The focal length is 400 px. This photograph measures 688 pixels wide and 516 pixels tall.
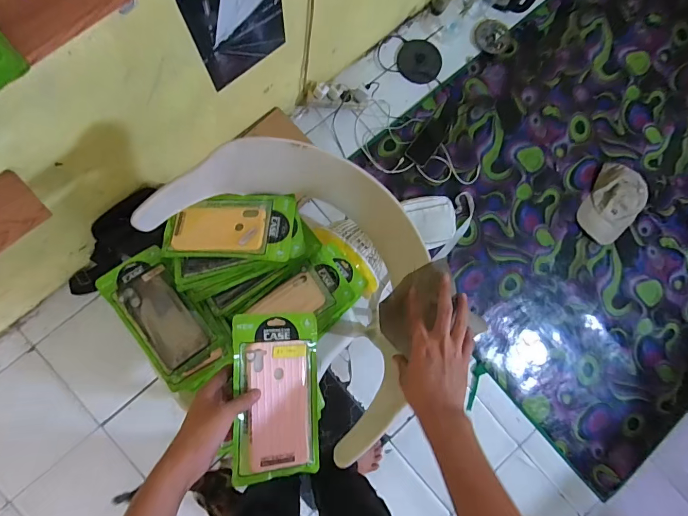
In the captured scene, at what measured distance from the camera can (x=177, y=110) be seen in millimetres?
873

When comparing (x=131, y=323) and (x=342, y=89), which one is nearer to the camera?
(x=131, y=323)

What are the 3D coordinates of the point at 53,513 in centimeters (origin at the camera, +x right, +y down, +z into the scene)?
(-78.1, 68.8, 107.5)

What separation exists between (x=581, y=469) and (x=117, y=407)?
143.5cm

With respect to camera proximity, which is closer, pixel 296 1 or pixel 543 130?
pixel 296 1

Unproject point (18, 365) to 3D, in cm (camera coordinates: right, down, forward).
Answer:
(-91.7, 30.4, 112.5)

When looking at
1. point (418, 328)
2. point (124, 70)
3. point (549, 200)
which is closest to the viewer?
point (418, 328)

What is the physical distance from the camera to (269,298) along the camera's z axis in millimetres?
702

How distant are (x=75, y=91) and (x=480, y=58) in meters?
1.210

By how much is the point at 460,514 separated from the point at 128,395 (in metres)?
1.069

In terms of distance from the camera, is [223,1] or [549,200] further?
[549,200]

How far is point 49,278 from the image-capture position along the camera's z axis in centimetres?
106.7

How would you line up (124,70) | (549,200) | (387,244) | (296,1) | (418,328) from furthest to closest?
(549,200), (296,1), (124,70), (387,244), (418,328)

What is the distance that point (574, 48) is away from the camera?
1.376 meters

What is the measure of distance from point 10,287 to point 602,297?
1.699 m

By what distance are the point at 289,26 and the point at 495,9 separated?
31.63 inches

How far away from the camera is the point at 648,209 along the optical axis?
1.343m

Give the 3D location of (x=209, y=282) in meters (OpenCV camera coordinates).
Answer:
(-0.213, 0.039, 0.631)

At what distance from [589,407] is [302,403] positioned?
1152mm

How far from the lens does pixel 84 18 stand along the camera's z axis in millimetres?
441

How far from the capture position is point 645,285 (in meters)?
1.350

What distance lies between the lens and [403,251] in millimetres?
582

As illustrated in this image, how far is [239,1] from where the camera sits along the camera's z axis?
735 mm
